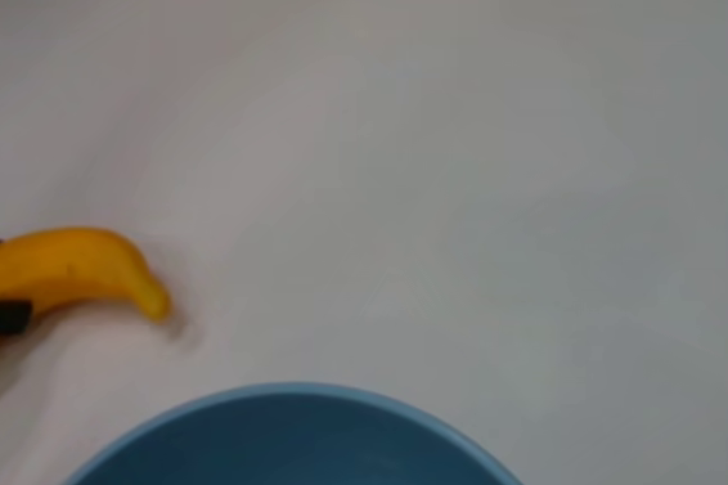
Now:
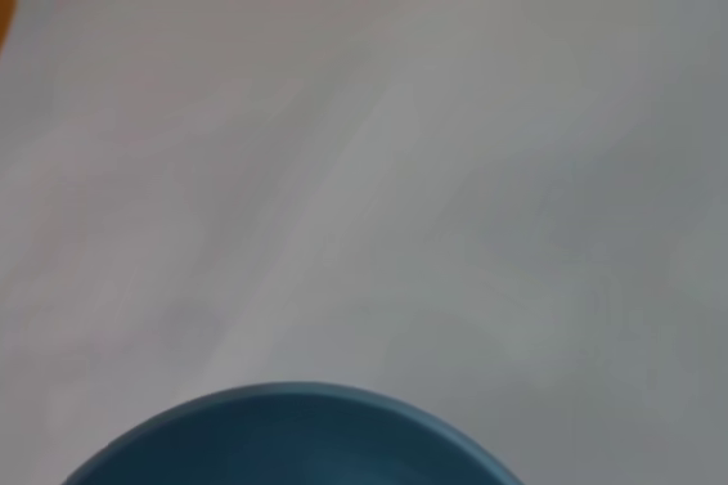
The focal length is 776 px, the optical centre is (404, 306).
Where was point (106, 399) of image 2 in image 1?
[68, 352]
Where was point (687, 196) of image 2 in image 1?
[621, 192]
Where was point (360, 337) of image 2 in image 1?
[314, 305]
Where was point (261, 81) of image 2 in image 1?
[239, 71]
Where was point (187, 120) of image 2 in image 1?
[165, 102]
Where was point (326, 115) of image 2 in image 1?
[297, 104]
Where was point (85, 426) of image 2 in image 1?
[46, 375]
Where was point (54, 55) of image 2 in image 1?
[42, 37]
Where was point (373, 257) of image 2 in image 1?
[332, 234]
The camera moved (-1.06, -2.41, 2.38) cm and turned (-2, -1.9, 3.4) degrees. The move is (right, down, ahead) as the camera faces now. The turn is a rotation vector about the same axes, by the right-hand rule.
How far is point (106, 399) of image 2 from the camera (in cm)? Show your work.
Match in image 1: (68, 352)
Lens distortion: small
Corrected for the turn = (68, 352) rotated by (2, 1.9, -3.4) degrees = (101, 343)
Shift in y = 343 - 399 = -56 px
Pixels from centre = 343 - 306 = 37 px
Depth = (focal length * move down - pixels from centre * move ahead) / shift = (776 * (-2.41) - 37 * 2.38) / (-56) = (-1870.16 - 88.06) / (-56) = -1958.22 / (-56) = 35.0 cm
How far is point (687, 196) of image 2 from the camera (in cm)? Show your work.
Match in image 1: (621, 192)
Lens distortion: small
Corrected for the turn = (621, 192) rotated by (2, 1.9, -3.4) degrees = (642, 149)
Shift in y = 149 - 196 = -47 px
Pixels from centre = 149 - 306 = -157 px
Depth = (focal length * move down - pixels from centre * move ahead) / shift = (776 * (-2.41) - (-157) * 2.38) / (-47) = (-1870.16 - (-373.66)) / (-47) = -1496.5 / (-47) = 31.8 cm
